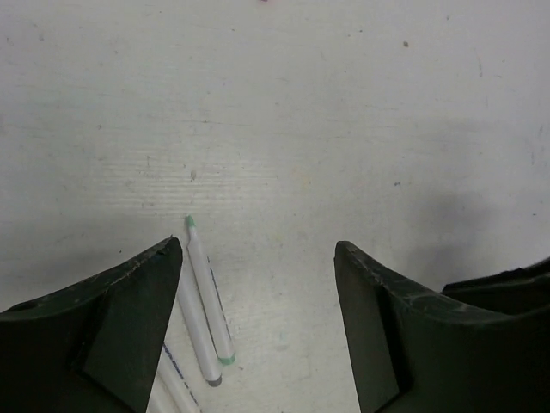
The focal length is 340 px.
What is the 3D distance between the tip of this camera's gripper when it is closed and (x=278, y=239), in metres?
0.126

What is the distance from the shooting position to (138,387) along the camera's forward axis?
10.5 cm

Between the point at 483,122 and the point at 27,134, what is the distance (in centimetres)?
43.2

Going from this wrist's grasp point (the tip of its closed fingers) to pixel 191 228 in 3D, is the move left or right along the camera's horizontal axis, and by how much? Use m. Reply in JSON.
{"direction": "left", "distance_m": 0.050}

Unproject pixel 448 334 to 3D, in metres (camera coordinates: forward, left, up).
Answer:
(0.055, -0.030, -0.020)

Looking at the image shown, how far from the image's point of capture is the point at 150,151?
237 mm

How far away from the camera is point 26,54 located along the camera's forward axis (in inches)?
8.23

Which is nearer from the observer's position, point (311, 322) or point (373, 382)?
point (373, 382)

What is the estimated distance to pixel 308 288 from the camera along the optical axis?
284mm

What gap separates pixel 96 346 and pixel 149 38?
0.741 feet

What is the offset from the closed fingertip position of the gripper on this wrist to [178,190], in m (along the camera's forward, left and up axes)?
(0.095, 0.060, 0.031)

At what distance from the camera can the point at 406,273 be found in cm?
32.7

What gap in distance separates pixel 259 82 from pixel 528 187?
36.1 cm

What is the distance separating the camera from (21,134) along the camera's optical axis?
0.207 m

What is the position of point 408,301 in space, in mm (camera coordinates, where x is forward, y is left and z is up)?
(80, -33, -22)

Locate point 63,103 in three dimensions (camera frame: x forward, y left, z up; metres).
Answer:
(0.216, 0.133, 0.069)

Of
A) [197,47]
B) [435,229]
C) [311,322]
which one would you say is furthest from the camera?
[435,229]

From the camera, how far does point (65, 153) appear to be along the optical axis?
0.710 feet

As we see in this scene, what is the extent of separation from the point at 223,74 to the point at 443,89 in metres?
0.239

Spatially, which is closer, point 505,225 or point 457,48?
point 457,48

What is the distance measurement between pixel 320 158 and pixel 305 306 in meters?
0.126

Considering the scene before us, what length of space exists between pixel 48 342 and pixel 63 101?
0.203 metres

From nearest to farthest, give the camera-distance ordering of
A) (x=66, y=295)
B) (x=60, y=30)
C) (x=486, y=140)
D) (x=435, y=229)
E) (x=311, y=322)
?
(x=66, y=295) < (x=60, y=30) < (x=311, y=322) < (x=435, y=229) < (x=486, y=140)

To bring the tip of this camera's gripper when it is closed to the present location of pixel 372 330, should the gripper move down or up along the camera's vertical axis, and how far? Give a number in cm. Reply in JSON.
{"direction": "down", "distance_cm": 1.8}

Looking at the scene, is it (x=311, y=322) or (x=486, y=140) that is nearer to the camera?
(x=311, y=322)

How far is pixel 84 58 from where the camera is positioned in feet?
0.727

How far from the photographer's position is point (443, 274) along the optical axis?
0.347 meters
